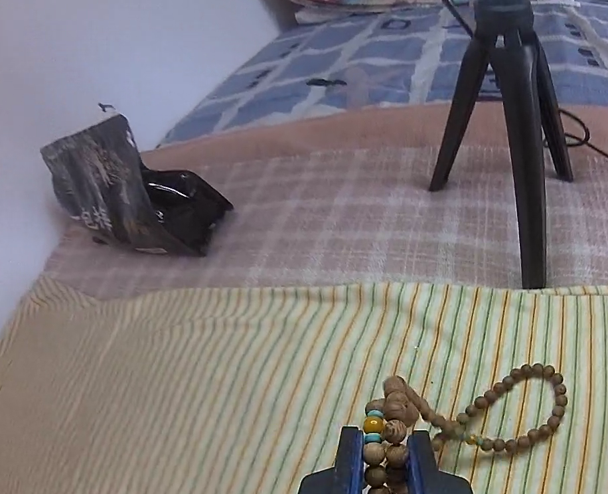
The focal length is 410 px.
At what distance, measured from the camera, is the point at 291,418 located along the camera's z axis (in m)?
0.221

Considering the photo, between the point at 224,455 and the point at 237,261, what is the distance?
164mm

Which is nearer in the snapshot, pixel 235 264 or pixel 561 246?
pixel 561 246

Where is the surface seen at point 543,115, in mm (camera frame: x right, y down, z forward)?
(160, -101, 241)

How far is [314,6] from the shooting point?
0.924 m

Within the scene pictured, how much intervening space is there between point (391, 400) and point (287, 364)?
14.1cm

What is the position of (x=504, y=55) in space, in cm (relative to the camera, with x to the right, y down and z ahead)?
(9.9, -10.9, 18.4)

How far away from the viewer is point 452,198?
0.308 m

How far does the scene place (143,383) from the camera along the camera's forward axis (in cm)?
28.6

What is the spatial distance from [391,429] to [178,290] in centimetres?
26.5

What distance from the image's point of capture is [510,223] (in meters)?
0.269

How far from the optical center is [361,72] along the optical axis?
57.7 cm

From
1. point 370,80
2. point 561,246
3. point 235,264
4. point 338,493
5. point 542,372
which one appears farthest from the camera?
point 370,80

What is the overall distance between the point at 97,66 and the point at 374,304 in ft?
2.040

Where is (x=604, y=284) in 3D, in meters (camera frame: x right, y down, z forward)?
(0.188, 0.015, 0.208)

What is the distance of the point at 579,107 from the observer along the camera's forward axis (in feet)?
1.135

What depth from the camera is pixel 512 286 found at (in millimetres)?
238

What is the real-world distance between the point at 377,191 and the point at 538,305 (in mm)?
169

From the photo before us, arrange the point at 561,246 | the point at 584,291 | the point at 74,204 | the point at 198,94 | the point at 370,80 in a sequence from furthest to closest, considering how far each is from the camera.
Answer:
the point at 198,94, the point at 370,80, the point at 74,204, the point at 561,246, the point at 584,291

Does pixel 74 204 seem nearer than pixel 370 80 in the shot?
Yes

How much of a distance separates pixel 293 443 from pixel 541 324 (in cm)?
16.1

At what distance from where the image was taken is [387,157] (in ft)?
1.222

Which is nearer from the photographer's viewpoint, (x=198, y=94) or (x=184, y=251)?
(x=184, y=251)
